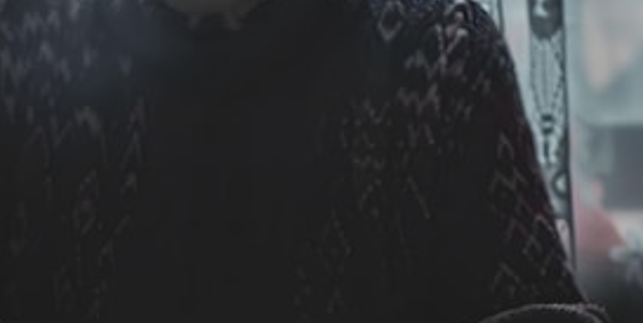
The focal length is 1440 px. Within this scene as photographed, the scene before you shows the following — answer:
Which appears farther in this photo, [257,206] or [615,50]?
[615,50]

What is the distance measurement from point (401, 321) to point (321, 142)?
0.18 m

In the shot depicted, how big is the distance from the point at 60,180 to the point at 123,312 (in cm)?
14

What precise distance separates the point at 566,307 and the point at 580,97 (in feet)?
1.46

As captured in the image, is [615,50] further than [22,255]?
Yes

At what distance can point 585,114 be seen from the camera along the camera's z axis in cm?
151

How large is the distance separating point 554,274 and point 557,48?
31 cm

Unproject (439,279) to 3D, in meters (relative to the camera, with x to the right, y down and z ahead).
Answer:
(0.10, 0.10, 1.26)

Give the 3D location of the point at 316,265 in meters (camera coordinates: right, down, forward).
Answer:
(0.00, 0.09, 1.29)

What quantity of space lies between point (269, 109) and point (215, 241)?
131mm

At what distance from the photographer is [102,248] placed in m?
1.29

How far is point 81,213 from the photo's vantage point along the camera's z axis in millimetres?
1299

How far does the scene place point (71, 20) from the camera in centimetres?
135

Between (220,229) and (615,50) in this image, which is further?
(615,50)

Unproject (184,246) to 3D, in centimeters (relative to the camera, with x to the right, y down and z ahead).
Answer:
(-12, 8, 129)

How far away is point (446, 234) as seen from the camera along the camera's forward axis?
1255mm

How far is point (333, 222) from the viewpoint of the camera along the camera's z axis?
1298mm

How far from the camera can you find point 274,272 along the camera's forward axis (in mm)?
1291

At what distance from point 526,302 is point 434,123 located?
0.66ft

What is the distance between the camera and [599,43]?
1.53 metres

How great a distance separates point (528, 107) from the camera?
1457 millimetres
